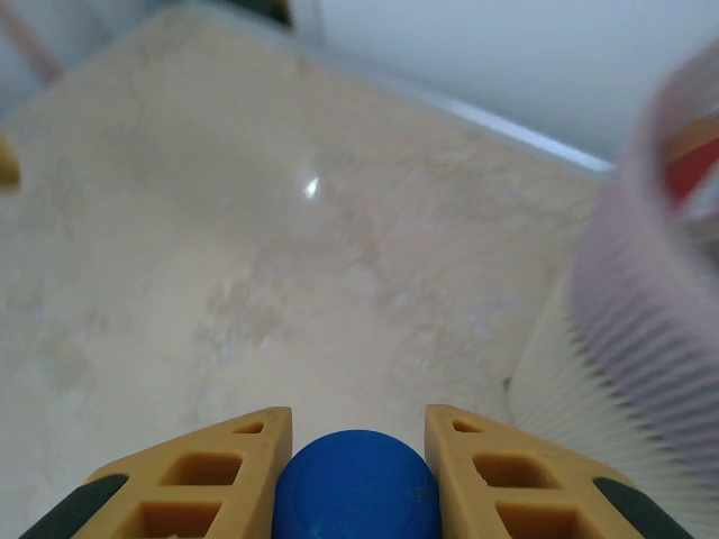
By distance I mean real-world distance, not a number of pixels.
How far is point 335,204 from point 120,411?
1.010 ft

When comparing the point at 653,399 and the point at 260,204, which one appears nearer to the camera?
the point at 653,399

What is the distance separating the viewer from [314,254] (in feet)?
1.603

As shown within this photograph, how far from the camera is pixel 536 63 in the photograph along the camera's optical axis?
21.78 inches

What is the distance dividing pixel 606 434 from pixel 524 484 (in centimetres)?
18.6

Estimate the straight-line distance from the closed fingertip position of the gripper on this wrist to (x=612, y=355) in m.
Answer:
0.144

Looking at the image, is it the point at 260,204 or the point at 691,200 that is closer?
the point at 691,200

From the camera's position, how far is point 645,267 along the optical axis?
0.141 m

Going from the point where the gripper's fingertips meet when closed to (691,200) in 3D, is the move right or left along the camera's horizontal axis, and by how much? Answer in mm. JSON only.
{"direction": "right", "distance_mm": 111}

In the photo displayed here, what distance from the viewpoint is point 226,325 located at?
455 millimetres

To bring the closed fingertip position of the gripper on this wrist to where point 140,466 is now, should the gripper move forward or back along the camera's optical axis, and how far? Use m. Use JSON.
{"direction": "back", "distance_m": 0.027}

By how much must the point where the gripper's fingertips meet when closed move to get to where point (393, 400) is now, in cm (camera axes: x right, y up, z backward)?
(3.3, -8.8, -31.0)

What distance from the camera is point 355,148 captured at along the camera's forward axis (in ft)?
1.844

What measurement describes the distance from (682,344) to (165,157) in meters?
0.593

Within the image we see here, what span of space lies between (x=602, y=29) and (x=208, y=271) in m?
0.506

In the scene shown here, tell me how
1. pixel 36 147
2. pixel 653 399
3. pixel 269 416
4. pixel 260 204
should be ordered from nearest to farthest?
1. pixel 269 416
2. pixel 653 399
3. pixel 260 204
4. pixel 36 147

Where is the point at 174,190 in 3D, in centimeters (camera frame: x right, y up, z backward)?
(-22.8, 9.6, -55.1)

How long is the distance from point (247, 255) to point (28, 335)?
24.5 cm

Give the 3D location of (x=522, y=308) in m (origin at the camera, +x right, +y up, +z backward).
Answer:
(0.165, -0.041, -0.438)

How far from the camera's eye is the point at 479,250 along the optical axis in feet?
1.556

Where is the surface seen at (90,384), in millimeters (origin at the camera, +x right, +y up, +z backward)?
(-264, -117, -434)

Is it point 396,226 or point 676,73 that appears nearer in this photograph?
point 676,73

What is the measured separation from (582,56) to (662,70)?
3.31 inches

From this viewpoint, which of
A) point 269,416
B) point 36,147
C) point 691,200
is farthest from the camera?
point 36,147

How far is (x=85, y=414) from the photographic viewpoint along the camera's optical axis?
420 millimetres

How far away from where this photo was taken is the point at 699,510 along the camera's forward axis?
17.2 centimetres

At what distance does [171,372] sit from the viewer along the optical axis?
43.4 cm
